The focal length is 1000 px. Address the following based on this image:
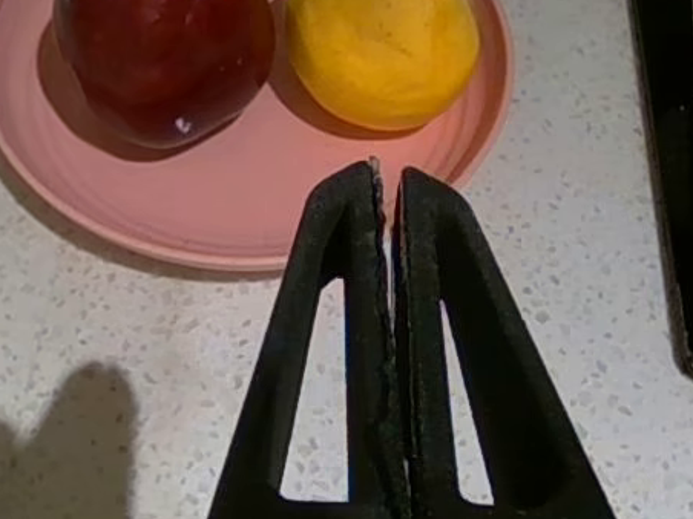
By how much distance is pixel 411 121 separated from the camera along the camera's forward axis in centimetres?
36.8

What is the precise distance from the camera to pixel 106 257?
348mm

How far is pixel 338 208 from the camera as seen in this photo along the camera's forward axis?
5.16 inches

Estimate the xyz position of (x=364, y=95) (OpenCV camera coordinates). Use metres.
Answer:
(0.006, -0.058, 0.355)

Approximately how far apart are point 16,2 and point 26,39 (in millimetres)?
17

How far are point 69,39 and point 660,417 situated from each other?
23.2cm

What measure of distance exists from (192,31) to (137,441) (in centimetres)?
13.2

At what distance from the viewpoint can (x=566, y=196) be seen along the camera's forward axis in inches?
15.09

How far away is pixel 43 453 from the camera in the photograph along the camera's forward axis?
31.0 cm

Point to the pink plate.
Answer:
(230,205)

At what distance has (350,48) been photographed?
0.345 meters

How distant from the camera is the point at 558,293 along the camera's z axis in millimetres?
361

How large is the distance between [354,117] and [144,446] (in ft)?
0.457

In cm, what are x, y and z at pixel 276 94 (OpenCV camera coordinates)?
(-2.7, -6.4, 38.4)

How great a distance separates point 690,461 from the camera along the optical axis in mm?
332
